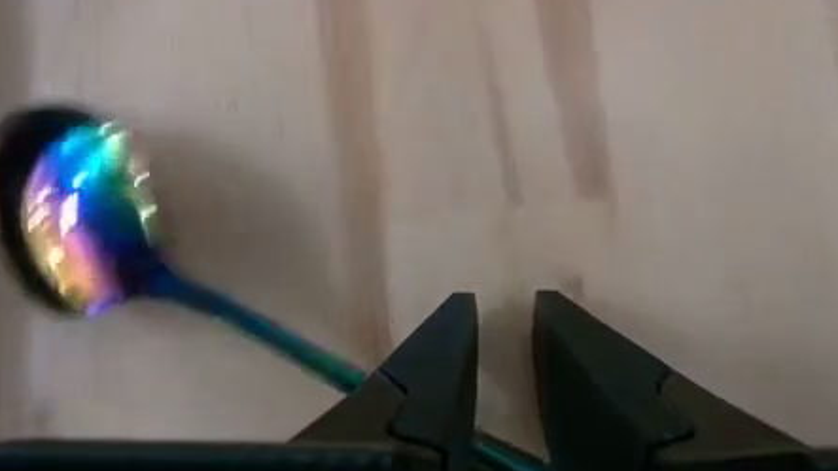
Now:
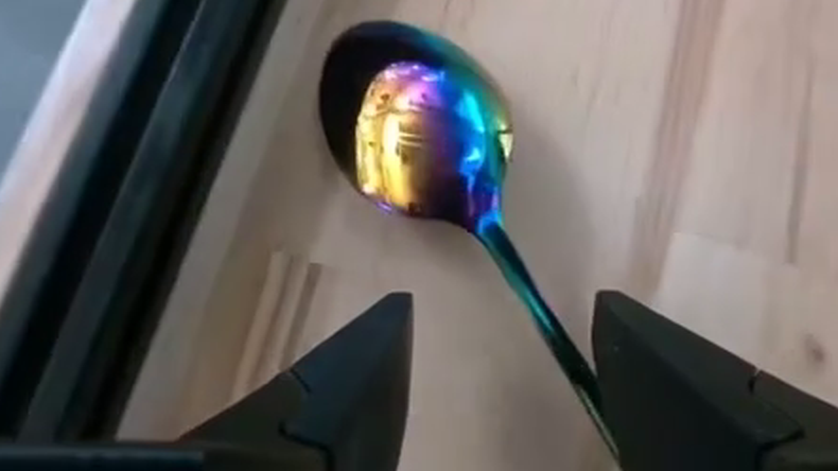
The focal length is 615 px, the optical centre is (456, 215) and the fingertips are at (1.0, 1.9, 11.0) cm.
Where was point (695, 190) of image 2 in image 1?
[394, 163]
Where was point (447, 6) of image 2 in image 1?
[80, 70]
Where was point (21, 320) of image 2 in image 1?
out of view
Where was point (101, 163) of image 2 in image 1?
out of view
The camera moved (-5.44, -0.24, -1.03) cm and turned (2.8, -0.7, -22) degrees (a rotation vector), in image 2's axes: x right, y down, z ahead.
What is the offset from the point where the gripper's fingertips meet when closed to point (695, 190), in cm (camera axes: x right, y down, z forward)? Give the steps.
In image 1: (394, 163)
Lens distortion: small
With the camera's turn undone = (394, 163) rotated by (-2.8, 0.7, 22) degrees = (420, 175)
Parallax in x = 420 - 695 = -275 px
Pixels from centre = 420 - 456 = -36 px
Depth = (focal length × move right - pixels from centre × move ahead) / parallax = (615 × (-5.44) - (-36) × (-1.03)) / (-275) = (-3345.6 - 37.08) / (-275) = -3382.68 / (-275) = 12.3 cm
Right of the camera = (x - centre x) × depth / focal length = (695 - 456) × 12.3 / 615 = 4.8 cm
Down from the camera = (y - centre y) × depth / focal length = (190 - 215) × 12.3 / 615 = -0.5 cm
Offset = (right, down, depth) - fingertips = (4.8, -0.5, 12.3) - (1.0, 1.9, 11.0) = (3.8, -2.4, 1.3) cm
Would the fingertips close on that exact spot? no
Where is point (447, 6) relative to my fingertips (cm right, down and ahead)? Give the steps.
In image 1: (80, 70)
Lens distortion: small
With the camera's turn undone = (80, 70) rotated by (-2.8, 0.7, 22) degrees = (170, -24)
Parallax in x = 170 - 447 = -277 px
Pixels from centre = 170 - 456 = -286 px
Depth = (focal length × move right - pixels from centre × move ahead) / parallax = (615 × (-5.44) - (-286) × (-1.03)) / (-277) = (-3345.6 - 294.58) / (-277) = -3640.18 / (-277) = 13.1 cm
Right of the camera = (x - centre x) × depth / focal length = (447 - 456) × 13.1 / 615 = -0.2 cm
Down from the camera = (y - centre y) × depth / focal length = (6 - 215) × 13.1 / 615 = -4.5 cm
Offset = (right, down, depth) - fingertips = (-0.2, -4.5, 13.1) - (1.0, 1.9, 11.0) = (-1.2, -6.4, 2.1) cm
Would the fingertips close on that exact spot? no
